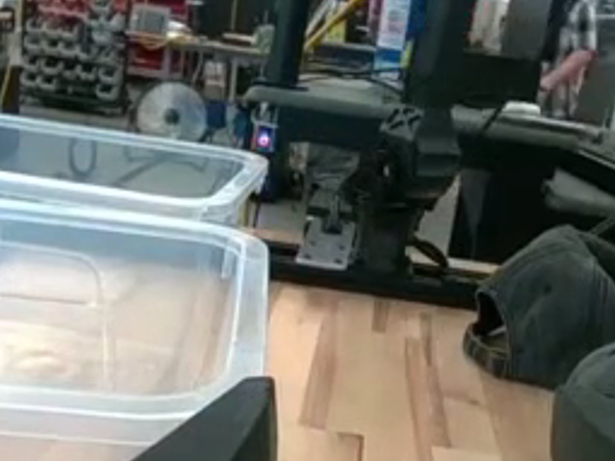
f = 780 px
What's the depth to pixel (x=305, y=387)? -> 57.2 centimeters
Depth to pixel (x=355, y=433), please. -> 51.4 centimeters
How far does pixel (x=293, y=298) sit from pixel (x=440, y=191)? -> 17.3 centimeters
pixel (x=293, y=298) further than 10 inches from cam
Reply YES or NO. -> YES
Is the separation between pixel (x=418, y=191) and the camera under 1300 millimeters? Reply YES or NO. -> YES
